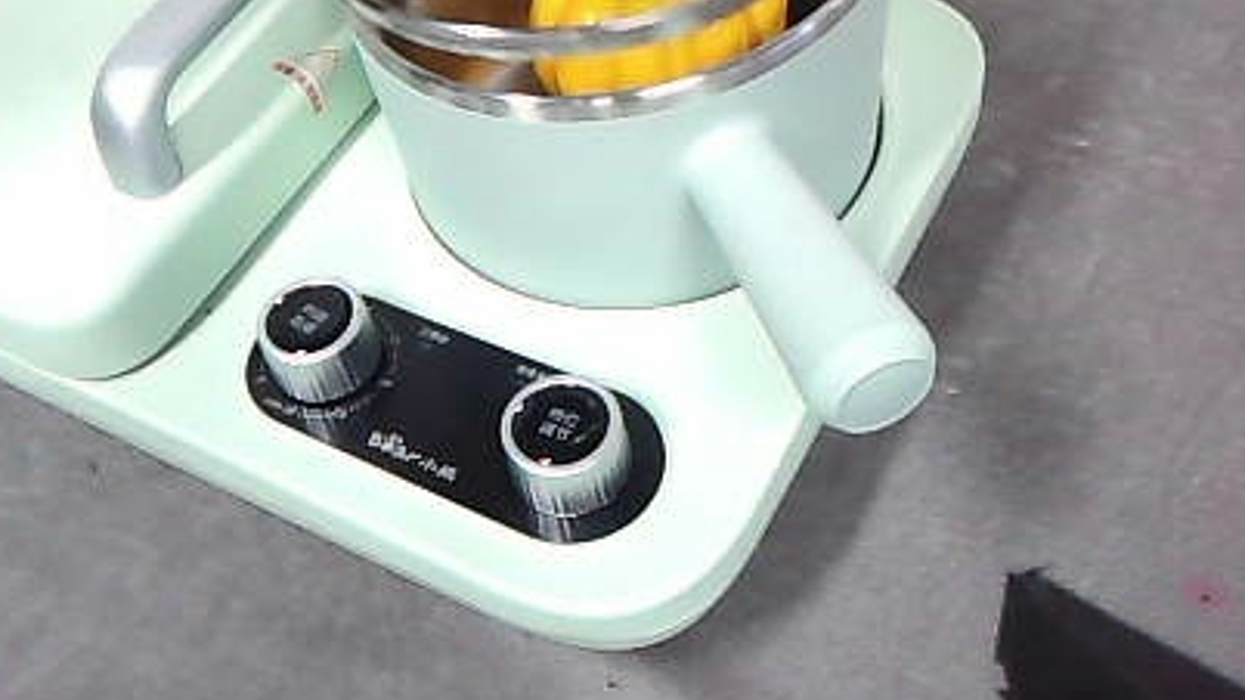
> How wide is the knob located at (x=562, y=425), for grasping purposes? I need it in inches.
Around 1.2 in across.
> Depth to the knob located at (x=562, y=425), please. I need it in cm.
Somewhere near 37.0 cm.
